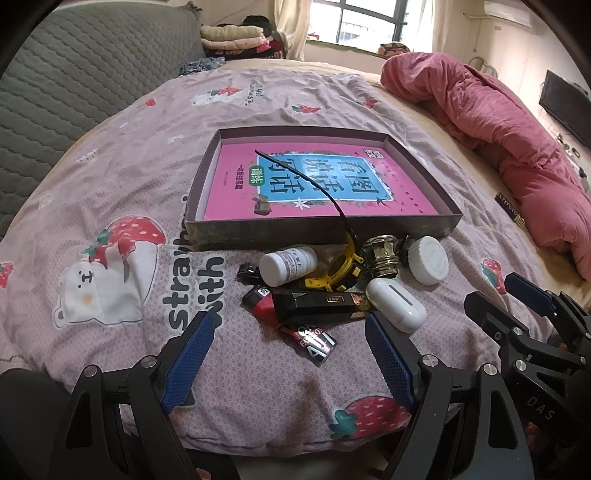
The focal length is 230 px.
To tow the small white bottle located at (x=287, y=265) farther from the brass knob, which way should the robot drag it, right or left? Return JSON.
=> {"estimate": "left"}
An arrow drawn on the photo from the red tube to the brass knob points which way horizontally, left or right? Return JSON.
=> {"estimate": "right"}
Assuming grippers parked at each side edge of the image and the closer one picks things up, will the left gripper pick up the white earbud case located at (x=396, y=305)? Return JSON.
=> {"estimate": "no"}
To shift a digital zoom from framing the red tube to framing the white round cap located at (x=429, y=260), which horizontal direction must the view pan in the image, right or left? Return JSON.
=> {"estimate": "right"}
